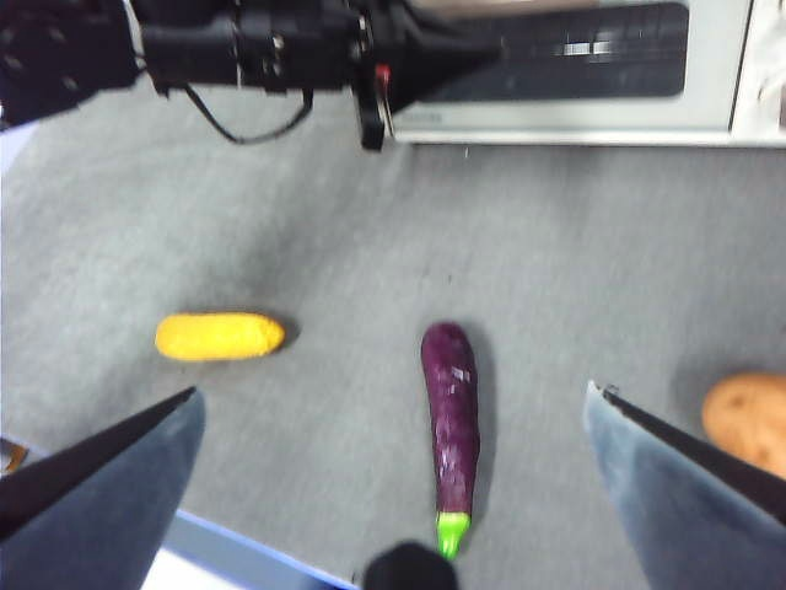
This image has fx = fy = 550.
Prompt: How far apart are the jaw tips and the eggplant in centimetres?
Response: 26.6 cm

